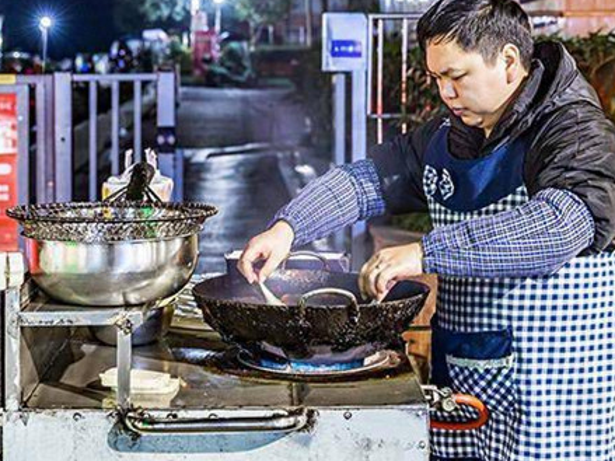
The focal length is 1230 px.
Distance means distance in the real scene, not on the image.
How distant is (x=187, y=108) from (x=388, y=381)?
32.0 m

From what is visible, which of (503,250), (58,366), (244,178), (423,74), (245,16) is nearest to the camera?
(503,250)

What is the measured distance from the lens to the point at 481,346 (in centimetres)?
347

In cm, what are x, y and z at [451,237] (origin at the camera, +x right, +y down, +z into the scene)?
(37, 2, 314)

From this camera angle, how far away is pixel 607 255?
3414 mm

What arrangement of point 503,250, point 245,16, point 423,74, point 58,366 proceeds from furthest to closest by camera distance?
point 245,16, point 423,74, point 58,366, point 503,250

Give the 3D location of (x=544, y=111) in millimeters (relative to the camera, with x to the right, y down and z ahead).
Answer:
(655, -329, 3365)

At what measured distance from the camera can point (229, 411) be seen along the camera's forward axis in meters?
3.09

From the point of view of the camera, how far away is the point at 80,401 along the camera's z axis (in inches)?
128

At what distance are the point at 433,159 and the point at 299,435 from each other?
1.04m

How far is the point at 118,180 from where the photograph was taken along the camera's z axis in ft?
15.3

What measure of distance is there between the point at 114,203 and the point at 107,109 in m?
24.8

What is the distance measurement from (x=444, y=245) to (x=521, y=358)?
483 millimetres

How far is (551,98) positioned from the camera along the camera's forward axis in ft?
11.0

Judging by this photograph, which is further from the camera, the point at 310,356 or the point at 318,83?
the point at 318,83

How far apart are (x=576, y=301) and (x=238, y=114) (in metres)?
30.6

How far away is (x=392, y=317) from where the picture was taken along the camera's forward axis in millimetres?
3346

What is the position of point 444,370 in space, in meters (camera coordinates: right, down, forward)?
(0.41, 0.42, 3.69)

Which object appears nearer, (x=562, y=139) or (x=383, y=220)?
(x=562, y=139)

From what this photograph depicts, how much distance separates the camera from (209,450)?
3118 mm

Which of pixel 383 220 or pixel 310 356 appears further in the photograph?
pixel 383 220

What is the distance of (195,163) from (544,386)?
19431 millimetres

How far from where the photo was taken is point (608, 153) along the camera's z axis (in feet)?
10.7
